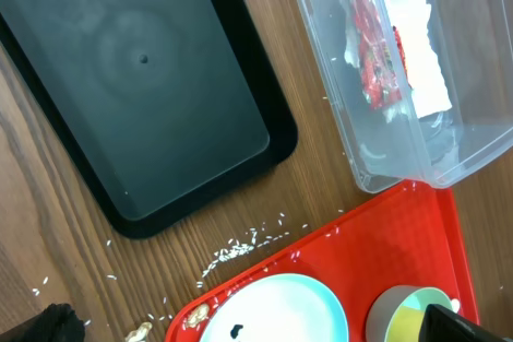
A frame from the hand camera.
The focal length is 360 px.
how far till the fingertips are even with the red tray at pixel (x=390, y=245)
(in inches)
approximately 12.1 in

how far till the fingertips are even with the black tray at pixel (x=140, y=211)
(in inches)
approximately 8.4 in

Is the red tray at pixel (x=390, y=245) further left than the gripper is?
no

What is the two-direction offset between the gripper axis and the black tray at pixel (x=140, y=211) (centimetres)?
10.1 cm left, then 8.2 cm down

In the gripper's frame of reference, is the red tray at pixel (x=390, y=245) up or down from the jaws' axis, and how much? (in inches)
7.1 in down

